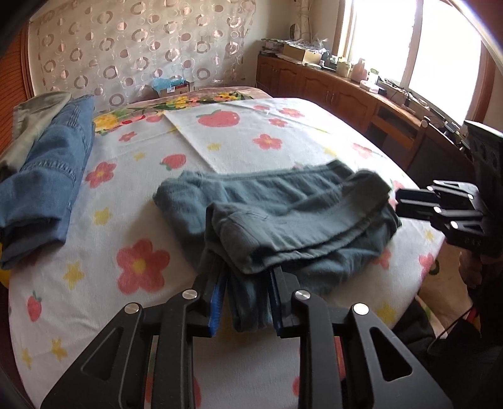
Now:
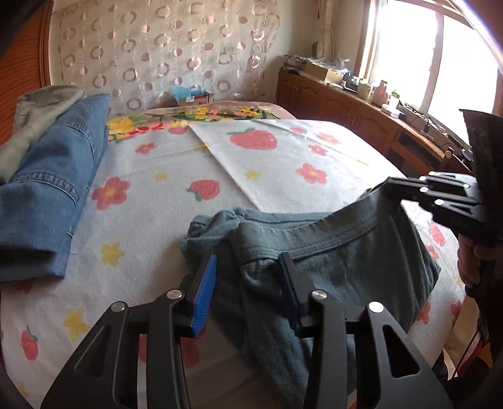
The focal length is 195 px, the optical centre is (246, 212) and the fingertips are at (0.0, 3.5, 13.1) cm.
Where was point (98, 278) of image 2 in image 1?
[92, 236]
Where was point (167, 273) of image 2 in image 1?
[145, 222]
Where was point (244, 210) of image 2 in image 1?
[203, 173]
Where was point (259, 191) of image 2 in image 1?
[217, 158]
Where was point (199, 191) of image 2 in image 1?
[169, 163]
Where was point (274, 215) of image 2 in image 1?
[228, 175]
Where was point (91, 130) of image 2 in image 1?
[82, 125]
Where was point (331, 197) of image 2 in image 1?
[283, 158]
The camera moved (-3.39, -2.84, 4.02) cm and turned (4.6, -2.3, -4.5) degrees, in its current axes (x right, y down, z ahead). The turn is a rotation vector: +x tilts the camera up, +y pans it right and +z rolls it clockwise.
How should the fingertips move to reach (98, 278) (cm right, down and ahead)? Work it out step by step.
Match in image 1: (92, 236)
Lens distortion: too large to triangulate
Estimated depth: about 11.4 cm
Right of the camera: about -11.7 cm
Down from the camera: about 5.2 cm
Offset = (right, down, depth) - fingertips = (-11.7, 5.2, 11.4) - (0.0, 3.5, 13.1) = (-11.7, 1.7, -1.7) cm
Would the fingertips close on that exact spot? no
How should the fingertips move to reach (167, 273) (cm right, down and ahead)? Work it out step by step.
Match in image 1: (145, 222)
Lens distortion: too large to triangulate
Estimated depth: about 12.9 cm
Right of the camera: about -5.8 cm
Down from the camera: about 4.4 cm
Offset = (right, down, depth) - fingertips = (-5.8, 4.4, 12.9) - (0.0, 3.5, 13.1) = (-5.8, 0.9, -0.2) cm
Would the fingertips close on that exact spot? no
